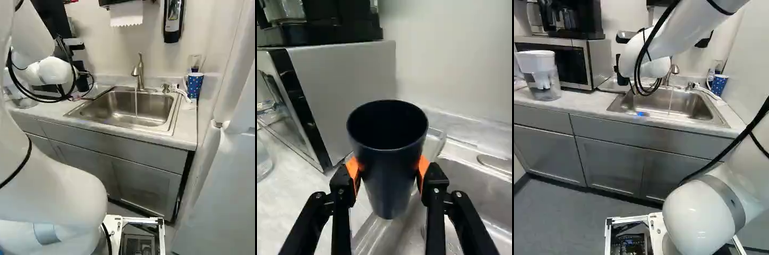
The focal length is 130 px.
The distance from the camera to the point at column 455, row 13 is 38.1 centimetres.
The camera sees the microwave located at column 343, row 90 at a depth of 33.3 centimetres.
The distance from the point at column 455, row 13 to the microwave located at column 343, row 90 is 38.5 centimetres.
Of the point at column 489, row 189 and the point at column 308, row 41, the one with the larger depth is the point at column 489, row 189.
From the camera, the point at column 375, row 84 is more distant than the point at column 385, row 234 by 17.1 centimetres.
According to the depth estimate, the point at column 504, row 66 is 36.8 centimetres from the camera.
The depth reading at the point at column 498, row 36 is 35.1 centimetres.
